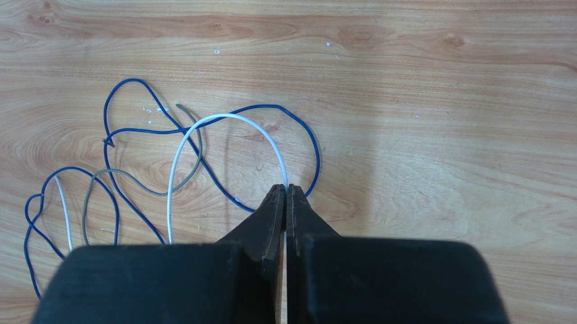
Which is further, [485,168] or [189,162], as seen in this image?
[189,162]

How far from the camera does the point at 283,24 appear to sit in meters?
0.168

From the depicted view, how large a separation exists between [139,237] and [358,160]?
162 millimetres

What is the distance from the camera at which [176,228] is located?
199mm

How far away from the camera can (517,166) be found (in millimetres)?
143

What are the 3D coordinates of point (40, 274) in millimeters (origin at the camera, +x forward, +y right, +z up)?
(239, -203, -94)

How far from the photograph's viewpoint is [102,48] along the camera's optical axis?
0.204 metres

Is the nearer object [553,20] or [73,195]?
[553,20]

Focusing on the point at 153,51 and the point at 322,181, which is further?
the point at 153,51

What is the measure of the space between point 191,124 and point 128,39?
0.075 metres

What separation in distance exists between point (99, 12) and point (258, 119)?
0.141 meters

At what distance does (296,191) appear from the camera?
0.441ft

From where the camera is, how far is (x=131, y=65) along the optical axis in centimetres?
19.8

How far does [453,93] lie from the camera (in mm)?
148

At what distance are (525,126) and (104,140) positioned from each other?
239 mm

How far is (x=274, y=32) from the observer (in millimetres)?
170

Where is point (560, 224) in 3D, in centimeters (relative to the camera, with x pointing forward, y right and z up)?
(14.0, 13.4, -3.1)
